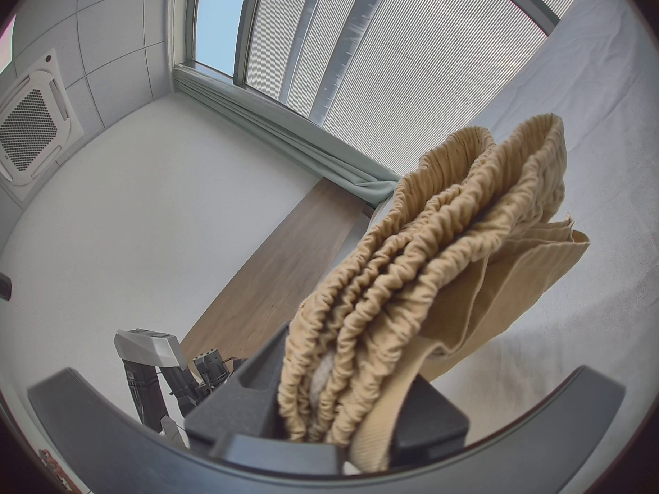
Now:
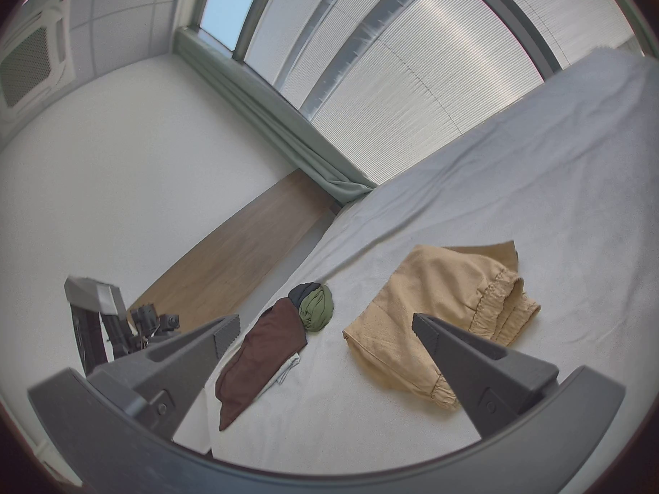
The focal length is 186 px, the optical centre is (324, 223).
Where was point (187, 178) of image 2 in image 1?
[215, 209]
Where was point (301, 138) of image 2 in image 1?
[320, 147]
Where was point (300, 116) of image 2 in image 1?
[313, 125]
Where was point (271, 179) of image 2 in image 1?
[299, 194]
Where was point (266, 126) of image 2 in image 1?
[282, 143]
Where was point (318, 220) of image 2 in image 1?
[353, 226]
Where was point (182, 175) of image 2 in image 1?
[210, 206]
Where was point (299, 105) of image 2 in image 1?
[307, 116]
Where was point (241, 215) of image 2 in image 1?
[276, 235]
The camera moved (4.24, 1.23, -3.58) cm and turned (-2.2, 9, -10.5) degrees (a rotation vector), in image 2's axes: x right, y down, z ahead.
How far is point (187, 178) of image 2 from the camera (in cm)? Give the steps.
Same point in image 1: (215, 209)
Lens distortion: too large to triangulate
Depth: about 97.6 cm
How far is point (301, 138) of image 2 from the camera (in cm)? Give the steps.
Same point in image 1: (320, 147)
Lens distortion: small
With the camera's turn undone = (320, 147) rotated by (2.2, -9, 10.5) degrees = (305, 136)
Shift in x = 305 - 301 = 4 px, too small to triangulate
Depth: about 122.1 cm
